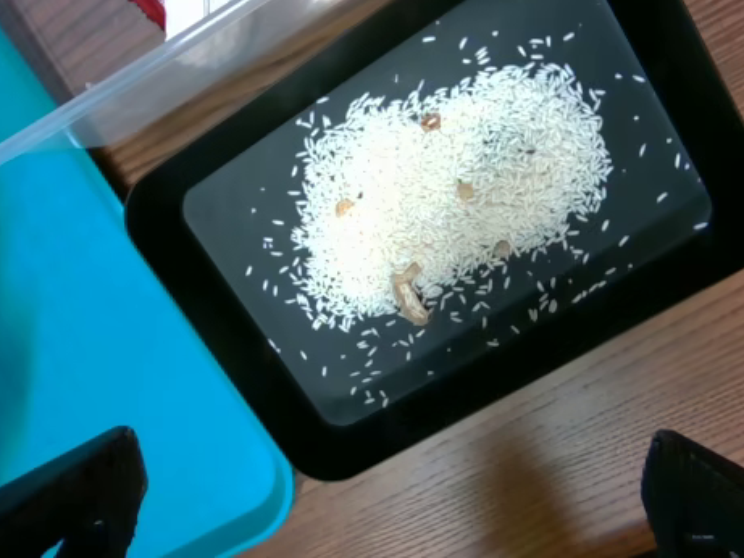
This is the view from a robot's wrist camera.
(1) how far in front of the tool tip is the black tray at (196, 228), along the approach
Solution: 20.7 centimeters
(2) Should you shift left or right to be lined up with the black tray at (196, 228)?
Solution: left
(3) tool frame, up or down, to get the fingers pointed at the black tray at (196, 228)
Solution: down
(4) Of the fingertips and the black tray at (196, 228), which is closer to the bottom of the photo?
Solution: the fingertips
